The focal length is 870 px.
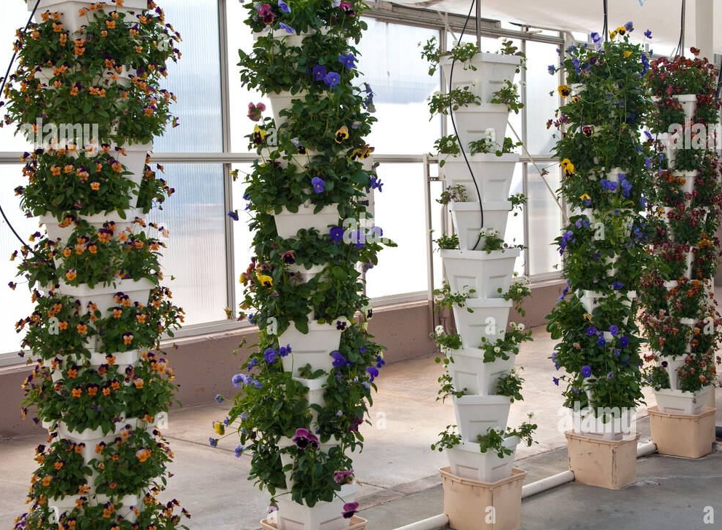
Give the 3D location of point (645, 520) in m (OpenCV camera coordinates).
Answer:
(1.28, 1.15, 3.87)

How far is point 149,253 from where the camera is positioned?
2.69m

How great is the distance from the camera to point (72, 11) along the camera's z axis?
8.36 feet

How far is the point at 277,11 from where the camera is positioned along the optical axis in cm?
275

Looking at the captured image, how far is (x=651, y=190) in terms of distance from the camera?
4.48 metres

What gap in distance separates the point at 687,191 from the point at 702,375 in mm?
1031

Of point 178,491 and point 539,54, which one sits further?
point 539,54

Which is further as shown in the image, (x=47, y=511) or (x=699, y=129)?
(x=699, y=129)

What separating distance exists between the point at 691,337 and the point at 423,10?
493cm

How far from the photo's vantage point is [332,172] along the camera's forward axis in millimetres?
2773

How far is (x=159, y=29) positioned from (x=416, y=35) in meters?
6.12

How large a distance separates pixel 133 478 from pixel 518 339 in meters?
1.74

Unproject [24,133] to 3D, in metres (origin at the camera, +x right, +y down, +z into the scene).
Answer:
(-1.02, -0.40, 2.66)

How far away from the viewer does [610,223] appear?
13.4 ft

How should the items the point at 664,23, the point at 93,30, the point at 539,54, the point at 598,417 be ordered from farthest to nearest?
the point at 539,54, the point at 664,23, the point at 598,417, the point at 93,30

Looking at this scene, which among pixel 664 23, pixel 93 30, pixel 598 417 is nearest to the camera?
pixel 93 30

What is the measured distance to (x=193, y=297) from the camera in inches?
265

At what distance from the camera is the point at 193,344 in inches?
255

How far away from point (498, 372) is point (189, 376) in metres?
3.40

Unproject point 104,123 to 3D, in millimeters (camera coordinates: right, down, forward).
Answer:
(-754, -417, 2570)

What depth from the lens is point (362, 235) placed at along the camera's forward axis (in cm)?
284

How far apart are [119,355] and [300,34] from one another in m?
1.15

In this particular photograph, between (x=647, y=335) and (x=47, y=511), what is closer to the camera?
(x=47, y=511)
